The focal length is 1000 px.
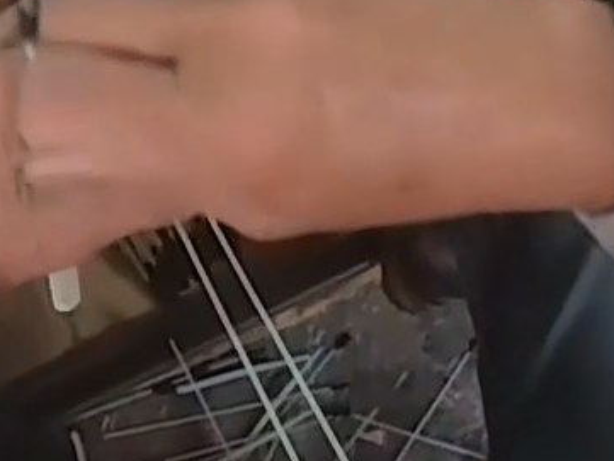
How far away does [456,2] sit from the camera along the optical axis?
218mm

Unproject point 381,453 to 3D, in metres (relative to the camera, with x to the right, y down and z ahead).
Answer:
(0.078, 0.231, 1.084)

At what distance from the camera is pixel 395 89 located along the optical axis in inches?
8.00

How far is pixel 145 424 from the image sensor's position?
1.11 metres

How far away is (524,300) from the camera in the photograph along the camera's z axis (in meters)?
0.53

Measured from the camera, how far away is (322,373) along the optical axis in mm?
1112

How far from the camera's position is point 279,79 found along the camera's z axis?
0.19 meters

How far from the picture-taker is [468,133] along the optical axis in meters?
0.21

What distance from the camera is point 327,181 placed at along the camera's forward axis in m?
0.21

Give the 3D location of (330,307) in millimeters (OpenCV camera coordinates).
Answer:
(27, 84, 1147)

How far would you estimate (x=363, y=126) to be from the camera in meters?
0.20
